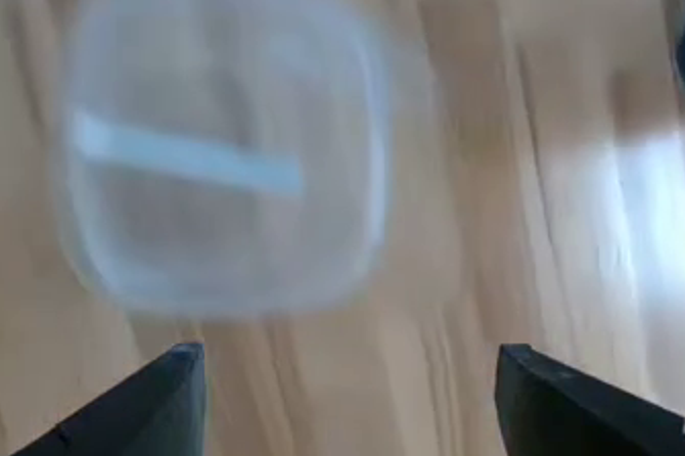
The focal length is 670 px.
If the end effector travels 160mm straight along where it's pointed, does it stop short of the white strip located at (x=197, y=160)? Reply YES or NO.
NO.

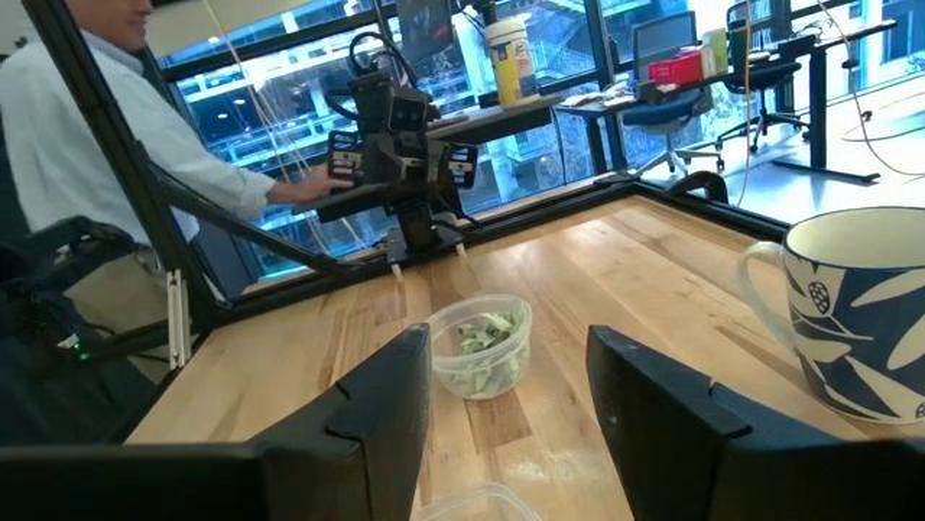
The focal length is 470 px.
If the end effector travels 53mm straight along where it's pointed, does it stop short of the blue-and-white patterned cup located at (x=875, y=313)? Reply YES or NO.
YES.

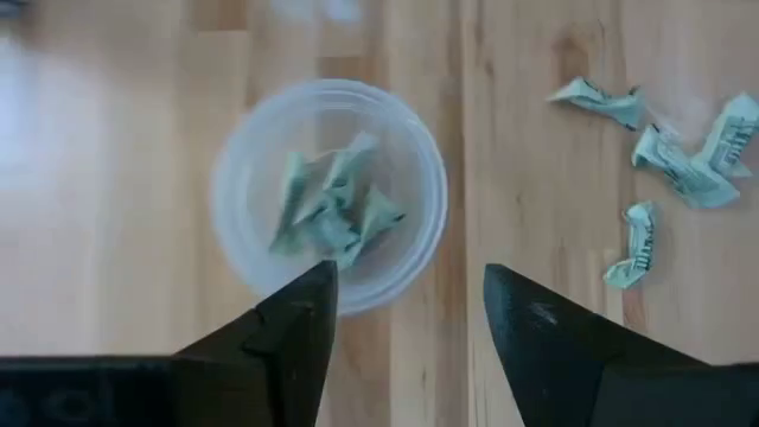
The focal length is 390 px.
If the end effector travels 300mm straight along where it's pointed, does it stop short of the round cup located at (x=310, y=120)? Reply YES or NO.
NO.

